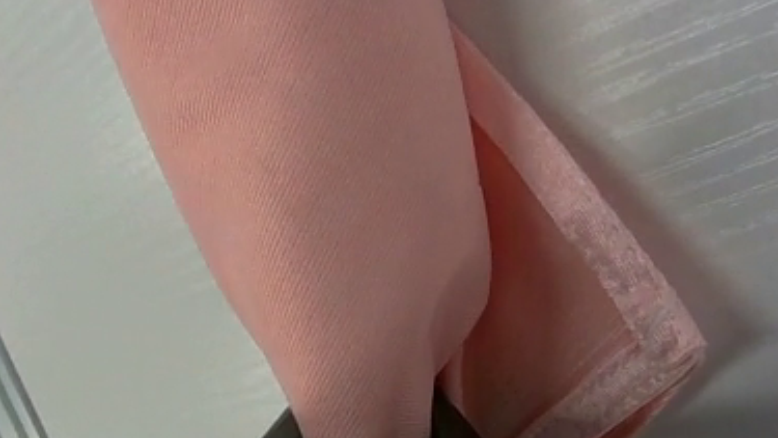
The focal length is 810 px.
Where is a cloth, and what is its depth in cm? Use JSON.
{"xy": [399, 233], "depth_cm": 10.4}
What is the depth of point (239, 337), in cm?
18.8
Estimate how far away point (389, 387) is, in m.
0.108
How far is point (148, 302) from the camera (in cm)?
21.0
